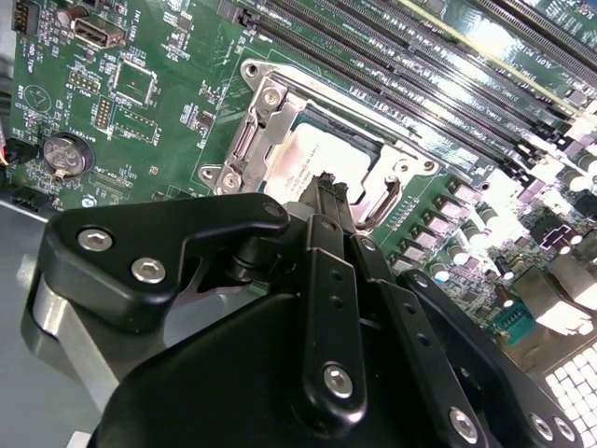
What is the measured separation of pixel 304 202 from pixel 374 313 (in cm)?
6.7

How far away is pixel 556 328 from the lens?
0.19 meters

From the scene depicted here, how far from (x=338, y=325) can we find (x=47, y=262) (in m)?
0.06

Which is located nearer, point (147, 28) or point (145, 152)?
point (147, 28)

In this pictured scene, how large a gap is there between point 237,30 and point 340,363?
0.457 feet

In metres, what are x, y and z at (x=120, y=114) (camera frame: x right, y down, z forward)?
(-0.084, -0.051, 0.173)

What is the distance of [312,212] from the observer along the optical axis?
135 mm

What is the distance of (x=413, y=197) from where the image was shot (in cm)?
18.9

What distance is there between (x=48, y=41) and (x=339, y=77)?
127 millimetres

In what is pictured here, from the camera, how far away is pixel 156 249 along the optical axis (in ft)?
0.25

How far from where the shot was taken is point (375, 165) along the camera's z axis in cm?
17.3

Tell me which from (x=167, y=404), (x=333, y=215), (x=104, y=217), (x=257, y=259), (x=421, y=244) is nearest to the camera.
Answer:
(x=167, y=404)

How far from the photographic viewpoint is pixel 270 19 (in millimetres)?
146

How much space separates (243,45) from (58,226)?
0.12 meters

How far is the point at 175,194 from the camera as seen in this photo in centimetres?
19.5

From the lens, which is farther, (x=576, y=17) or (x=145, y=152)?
(x=145, y=152)

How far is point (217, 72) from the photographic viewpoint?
0.16m

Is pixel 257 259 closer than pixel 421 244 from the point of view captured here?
Yes

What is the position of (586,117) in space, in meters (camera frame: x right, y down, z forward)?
(0.113, -0.041, 0.143)

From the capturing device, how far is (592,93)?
0.16 m

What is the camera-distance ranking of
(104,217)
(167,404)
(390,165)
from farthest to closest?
(390,165), (104,217), (167,404)

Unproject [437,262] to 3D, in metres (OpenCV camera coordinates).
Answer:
(0.079, 0.023, 0.210)

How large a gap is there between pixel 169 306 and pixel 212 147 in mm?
122
